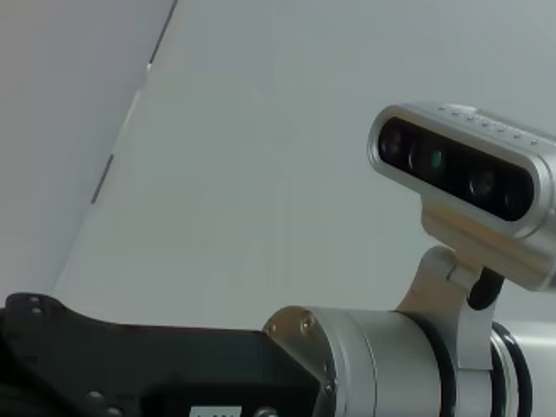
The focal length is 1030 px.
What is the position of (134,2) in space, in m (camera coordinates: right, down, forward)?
(-0.108, -0.155, 0.780)

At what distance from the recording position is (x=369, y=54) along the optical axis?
31.97 inches

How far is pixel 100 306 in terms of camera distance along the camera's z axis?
2.807 feet

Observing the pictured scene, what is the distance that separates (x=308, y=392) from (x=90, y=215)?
0.564 m

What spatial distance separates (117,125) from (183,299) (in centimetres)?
15.3

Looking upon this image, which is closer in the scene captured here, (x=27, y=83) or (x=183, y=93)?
(x=27, y=83)

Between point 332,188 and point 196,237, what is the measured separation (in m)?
0.118

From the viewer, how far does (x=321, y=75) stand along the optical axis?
0.819 m

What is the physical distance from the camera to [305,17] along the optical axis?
823mm

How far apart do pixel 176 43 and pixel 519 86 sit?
0.273 m

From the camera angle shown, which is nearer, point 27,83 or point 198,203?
point 27,83

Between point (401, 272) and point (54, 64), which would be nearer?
point (54, 64)

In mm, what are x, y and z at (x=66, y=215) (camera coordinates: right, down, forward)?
(-171, 5, 827)

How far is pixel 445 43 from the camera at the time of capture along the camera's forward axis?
2.625 feet

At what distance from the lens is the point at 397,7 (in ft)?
2.649

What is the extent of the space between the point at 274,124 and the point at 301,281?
12.8cm

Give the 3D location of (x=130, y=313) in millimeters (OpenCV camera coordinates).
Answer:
(-123, 87, 849)

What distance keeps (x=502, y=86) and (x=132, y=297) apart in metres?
0.338

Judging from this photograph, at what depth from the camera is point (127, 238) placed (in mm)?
851

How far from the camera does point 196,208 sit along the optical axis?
839 mm

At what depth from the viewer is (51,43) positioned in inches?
26.89
